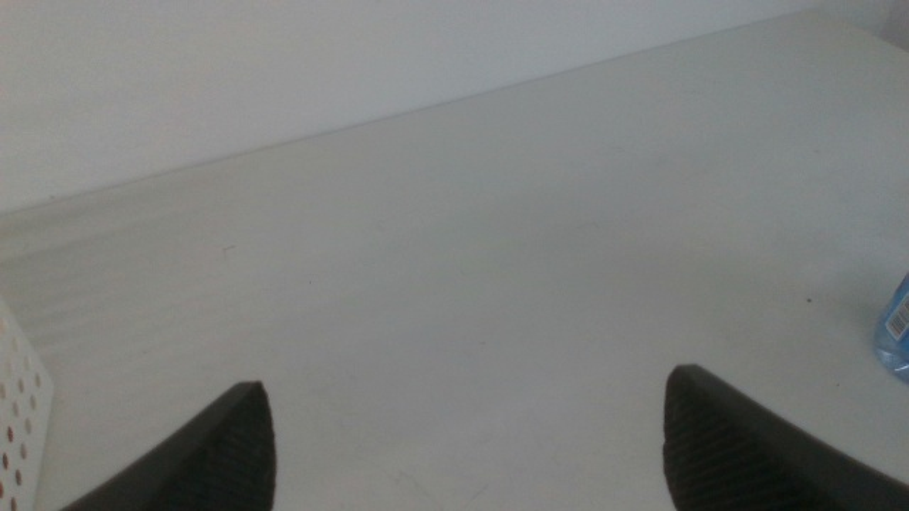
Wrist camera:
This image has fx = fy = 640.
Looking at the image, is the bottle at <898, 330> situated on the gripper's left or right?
right
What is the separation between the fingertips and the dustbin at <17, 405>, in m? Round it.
0.33 meters
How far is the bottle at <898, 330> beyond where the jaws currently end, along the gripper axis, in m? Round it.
0.25 meters
